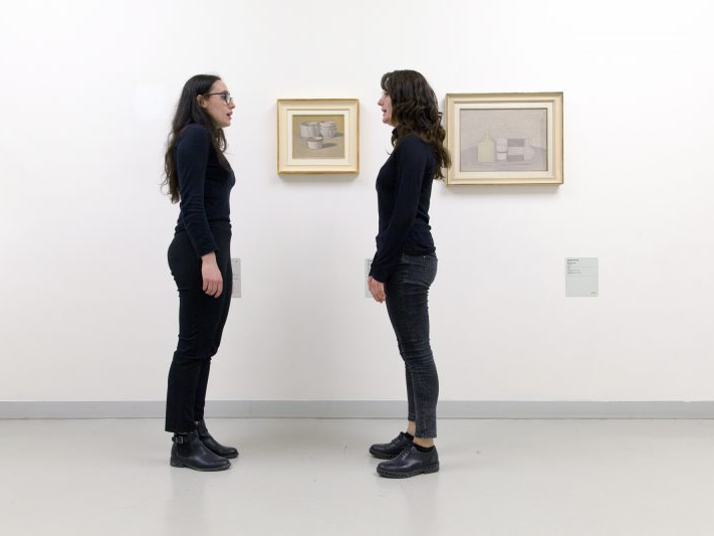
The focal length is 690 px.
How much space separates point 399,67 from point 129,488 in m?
2.08

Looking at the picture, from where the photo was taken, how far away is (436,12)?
3.13 meters

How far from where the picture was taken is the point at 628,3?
314cm

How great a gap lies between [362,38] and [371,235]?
0.89 metres

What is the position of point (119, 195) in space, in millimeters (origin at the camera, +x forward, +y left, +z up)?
(3164, 1100, 334)

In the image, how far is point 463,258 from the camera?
3185 mm

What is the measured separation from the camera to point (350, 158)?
10.3ft

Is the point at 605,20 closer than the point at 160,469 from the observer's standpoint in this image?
No

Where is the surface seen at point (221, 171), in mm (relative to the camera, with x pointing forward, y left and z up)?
(2475, 488, 347)

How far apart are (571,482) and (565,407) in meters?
0.89

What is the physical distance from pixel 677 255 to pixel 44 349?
295cm

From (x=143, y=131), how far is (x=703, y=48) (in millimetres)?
2567

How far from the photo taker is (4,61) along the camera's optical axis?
3130mm

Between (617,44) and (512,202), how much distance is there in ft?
2.77

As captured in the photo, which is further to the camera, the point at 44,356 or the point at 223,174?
the point at 44,356

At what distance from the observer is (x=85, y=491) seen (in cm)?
223

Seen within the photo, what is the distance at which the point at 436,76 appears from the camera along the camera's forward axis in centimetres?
313

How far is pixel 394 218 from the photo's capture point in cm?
233

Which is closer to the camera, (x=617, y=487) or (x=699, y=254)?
(x=617, y=487)

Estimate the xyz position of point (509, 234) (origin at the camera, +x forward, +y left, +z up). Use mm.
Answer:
(3180, -699, 152)

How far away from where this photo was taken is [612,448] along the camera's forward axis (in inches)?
107
